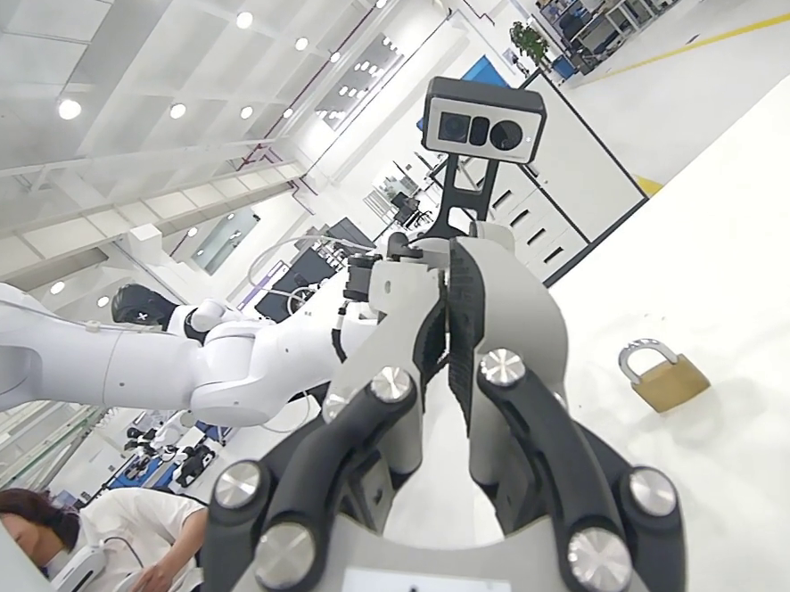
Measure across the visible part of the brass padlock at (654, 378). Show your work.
Physical span ≈ 4.1 cm
Edges: (639, 394), (678, 355)
Apparent span = √((678 - 639)² + (394 - 355)²) = 55 px
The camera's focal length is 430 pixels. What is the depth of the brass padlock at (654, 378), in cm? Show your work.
Depth = focal length · physical span / apparent span = 430 · 4.1 / 55 = 32.1 cm
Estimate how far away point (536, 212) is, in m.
2.620
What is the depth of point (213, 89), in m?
5.003
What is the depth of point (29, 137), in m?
3.446
